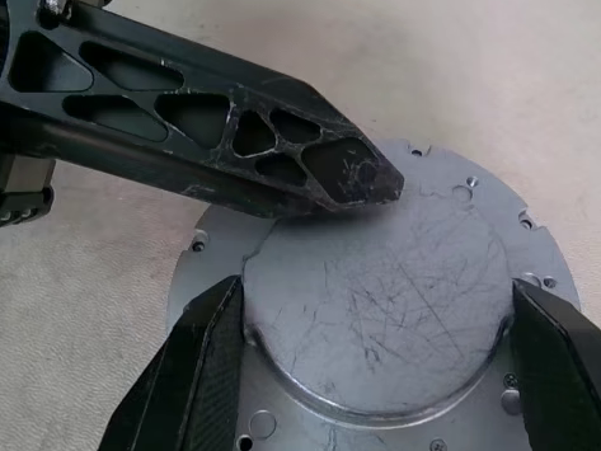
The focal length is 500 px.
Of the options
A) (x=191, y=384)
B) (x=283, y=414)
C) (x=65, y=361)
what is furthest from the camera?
(x=65, y=361)

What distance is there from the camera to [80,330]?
148 mm

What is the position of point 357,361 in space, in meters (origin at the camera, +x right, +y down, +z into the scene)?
(0.011, 0.025, 0.095)

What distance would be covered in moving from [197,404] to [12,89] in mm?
56

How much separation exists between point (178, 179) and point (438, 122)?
0.400 feet

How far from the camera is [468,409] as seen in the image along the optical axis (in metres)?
0.094

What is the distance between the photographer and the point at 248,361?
0.100 metres

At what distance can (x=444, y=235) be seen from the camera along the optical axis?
0.106m

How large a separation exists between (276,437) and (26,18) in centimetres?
8.3

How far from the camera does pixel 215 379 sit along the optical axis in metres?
0.080

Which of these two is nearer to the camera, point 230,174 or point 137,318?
point 230,174

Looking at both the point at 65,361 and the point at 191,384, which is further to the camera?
the point at 65,361

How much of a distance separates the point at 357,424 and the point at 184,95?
0.066m

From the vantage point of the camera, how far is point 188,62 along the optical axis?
0.279ft

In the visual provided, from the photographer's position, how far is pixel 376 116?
0.184m

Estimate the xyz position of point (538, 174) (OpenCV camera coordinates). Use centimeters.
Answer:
(8.3, -1.8, 17.3)

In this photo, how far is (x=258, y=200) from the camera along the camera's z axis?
97 mm

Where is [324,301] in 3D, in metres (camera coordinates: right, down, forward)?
(0.005, 0.015, 0.100)

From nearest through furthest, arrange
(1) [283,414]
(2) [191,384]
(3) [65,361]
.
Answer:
(2) [191,384], (1) [283,414], (3) [65,361]

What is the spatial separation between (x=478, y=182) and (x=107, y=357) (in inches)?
4.36

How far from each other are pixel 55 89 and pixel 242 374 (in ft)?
0.199

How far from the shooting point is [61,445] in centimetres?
13.2

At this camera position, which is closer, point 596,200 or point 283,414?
point 283,414
